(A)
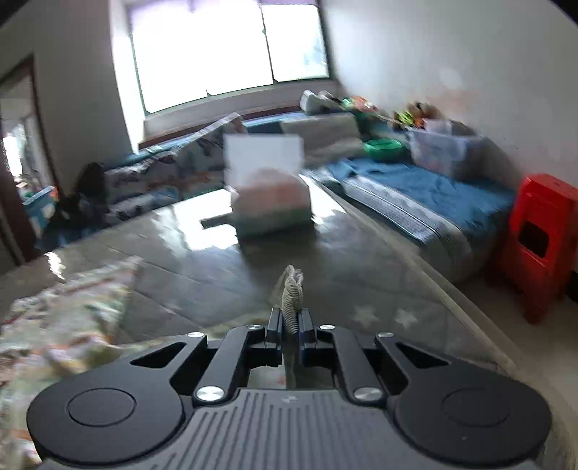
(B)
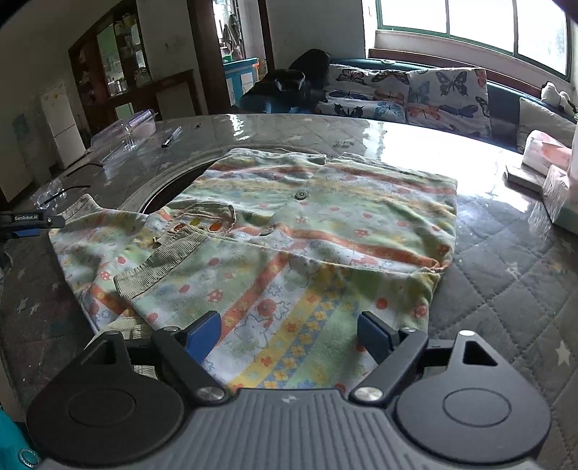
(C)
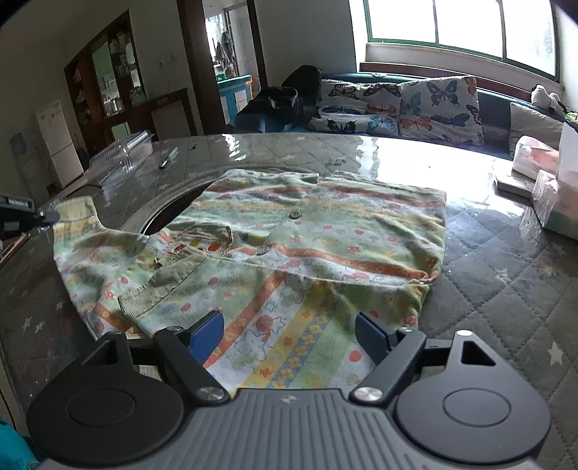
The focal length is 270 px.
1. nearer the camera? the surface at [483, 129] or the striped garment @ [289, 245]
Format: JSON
{"result": "striped garment @ [289, 245]"}
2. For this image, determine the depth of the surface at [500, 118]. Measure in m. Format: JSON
{"result_m": 1.23}
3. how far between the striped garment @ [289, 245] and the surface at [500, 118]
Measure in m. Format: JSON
{"result_m": 1.95}
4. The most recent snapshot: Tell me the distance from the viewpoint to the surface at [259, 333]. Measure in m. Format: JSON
{"result_m": 0.18}
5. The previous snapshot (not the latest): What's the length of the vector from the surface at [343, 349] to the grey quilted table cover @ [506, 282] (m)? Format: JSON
{"result_m": 0.16}
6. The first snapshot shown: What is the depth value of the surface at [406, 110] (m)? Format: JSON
{"result_m": 1.61}
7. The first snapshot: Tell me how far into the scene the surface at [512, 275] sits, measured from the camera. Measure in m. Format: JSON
{"result_m": 0.89}
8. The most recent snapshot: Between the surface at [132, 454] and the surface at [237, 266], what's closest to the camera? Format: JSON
{"result": "surface at [132, 454]"}
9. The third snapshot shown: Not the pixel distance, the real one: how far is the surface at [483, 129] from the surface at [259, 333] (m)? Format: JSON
{"result_m": 1.97}
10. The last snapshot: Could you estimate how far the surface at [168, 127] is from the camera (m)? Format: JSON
{"result_m": 2.67}
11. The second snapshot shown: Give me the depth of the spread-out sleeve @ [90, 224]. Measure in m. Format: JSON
{"result_m": 0.31}
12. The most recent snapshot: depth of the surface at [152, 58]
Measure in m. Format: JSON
{"result_m": 2.14}
